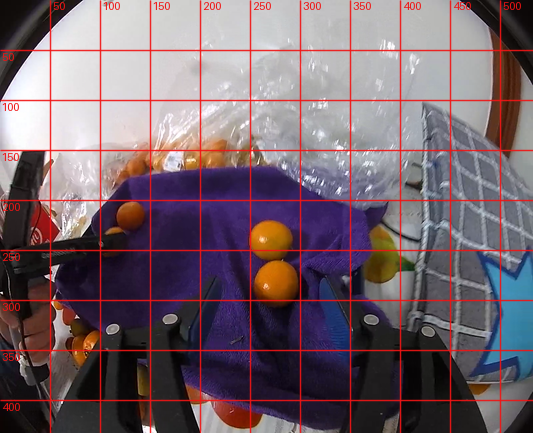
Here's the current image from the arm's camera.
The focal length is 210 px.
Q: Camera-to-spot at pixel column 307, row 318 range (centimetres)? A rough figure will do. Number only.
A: 12
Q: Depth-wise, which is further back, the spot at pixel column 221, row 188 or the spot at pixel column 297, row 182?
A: spot at pixel column 221, row 188
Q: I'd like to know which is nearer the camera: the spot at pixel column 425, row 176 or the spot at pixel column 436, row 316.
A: spot at pixel column 436, row 316
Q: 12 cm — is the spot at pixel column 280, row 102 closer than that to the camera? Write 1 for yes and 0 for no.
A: 0
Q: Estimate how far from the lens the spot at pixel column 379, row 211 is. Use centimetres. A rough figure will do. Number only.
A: 18
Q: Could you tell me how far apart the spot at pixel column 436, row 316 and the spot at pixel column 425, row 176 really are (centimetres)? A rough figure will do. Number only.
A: 15
